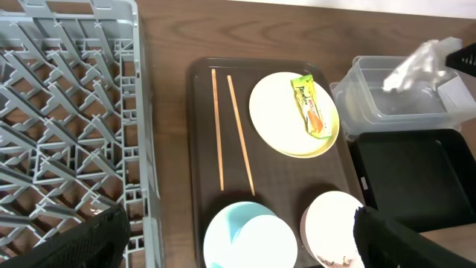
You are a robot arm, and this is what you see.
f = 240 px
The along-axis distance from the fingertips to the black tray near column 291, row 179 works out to 28 cm.
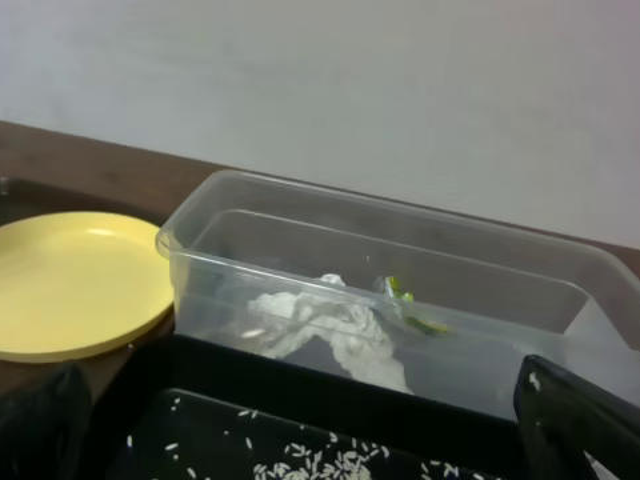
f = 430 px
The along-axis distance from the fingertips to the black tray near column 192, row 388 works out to 14 cm.
